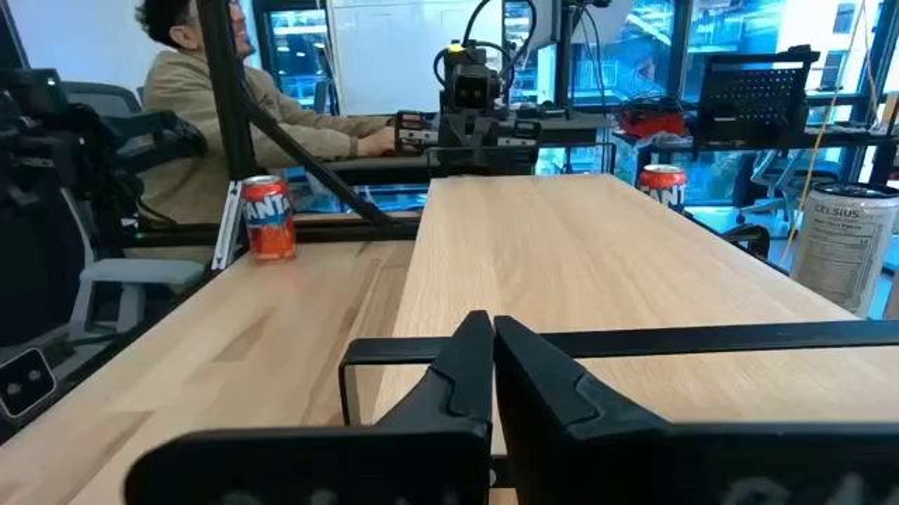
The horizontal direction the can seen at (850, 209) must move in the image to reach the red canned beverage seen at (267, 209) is left.
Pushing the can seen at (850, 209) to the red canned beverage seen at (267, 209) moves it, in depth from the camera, farther
